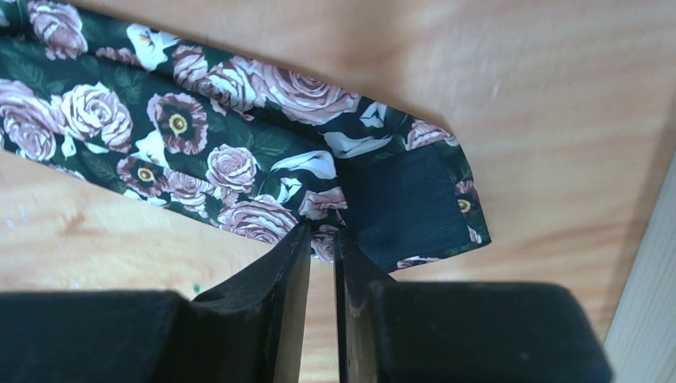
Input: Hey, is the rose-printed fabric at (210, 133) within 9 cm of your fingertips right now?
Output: yes
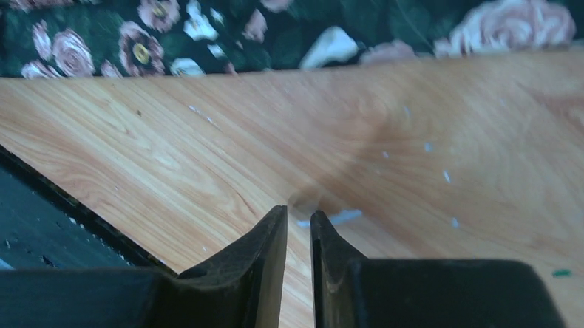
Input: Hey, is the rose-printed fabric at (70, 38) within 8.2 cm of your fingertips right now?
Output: no
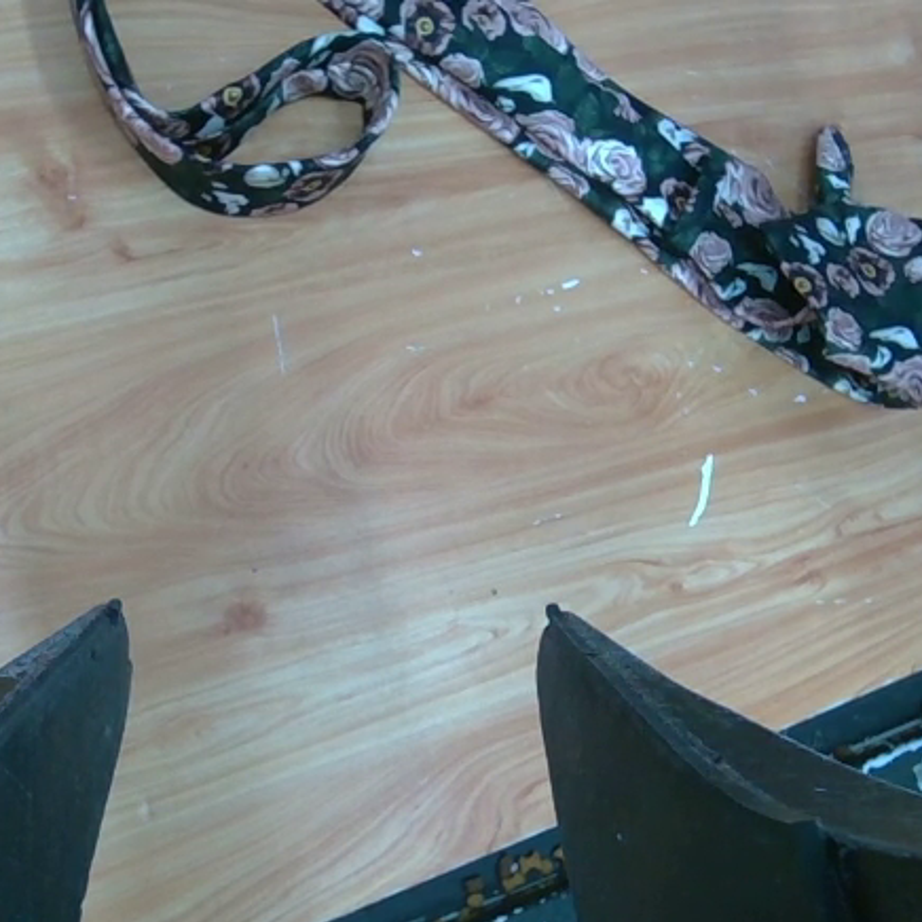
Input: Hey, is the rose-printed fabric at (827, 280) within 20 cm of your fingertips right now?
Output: no
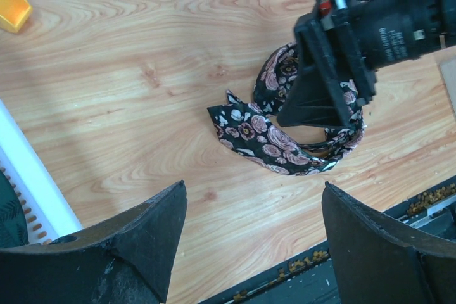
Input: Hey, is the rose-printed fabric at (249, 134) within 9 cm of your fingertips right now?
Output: no
